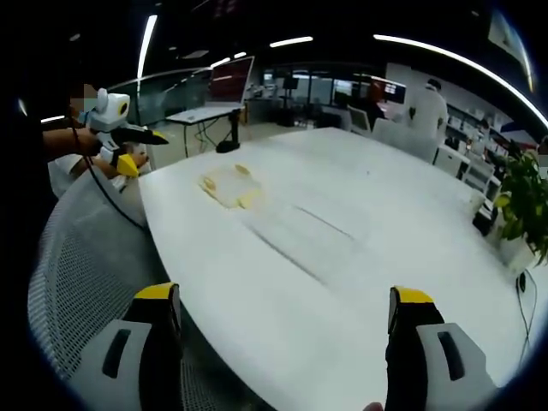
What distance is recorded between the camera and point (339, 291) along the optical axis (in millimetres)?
212

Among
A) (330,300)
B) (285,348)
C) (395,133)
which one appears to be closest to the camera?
(285,348)

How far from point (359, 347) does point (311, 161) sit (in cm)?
52.2

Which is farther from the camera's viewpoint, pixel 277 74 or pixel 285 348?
pixel 277 74

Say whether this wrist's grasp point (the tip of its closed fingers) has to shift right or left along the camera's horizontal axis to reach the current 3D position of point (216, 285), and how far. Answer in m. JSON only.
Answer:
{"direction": "left", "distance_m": 0.097}

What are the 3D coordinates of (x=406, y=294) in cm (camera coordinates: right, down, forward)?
(7.1, 4.9, 7.6)

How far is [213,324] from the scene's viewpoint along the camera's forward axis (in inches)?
6.68

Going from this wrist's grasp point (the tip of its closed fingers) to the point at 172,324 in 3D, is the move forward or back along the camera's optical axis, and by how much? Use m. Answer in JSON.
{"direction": "back", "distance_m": 0.065}

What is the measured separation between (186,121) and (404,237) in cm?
75.0

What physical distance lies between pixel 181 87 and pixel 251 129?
2.423 meters

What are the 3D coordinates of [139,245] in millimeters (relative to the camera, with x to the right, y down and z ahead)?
(-255, 67, 251)

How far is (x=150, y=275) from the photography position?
227mm

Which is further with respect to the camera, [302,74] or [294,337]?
[302,74]

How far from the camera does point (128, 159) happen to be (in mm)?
204

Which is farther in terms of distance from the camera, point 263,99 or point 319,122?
point 263,99

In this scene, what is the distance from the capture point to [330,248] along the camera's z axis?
0.901 feet

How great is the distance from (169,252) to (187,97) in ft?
16.961

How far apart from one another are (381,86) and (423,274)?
359.6cm

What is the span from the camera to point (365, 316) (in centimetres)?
18.0

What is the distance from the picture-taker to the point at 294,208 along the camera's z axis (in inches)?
14.04

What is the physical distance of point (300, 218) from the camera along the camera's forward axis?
332 mm

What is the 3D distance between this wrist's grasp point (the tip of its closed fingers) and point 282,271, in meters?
0.115

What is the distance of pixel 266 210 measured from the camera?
1.146ft

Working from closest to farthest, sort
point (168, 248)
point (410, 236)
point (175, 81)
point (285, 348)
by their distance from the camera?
1. point (285, 348)
2. point (168, 248)
3. point (410, 236)
4. point (175, 81)

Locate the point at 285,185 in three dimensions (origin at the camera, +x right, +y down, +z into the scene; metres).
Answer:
(0.011, -0.054, 0.430)

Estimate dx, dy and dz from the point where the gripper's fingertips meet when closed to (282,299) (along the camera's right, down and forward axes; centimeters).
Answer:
(-1.0, 5.7, 7.7)

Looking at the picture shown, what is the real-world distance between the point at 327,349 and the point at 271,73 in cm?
521.3
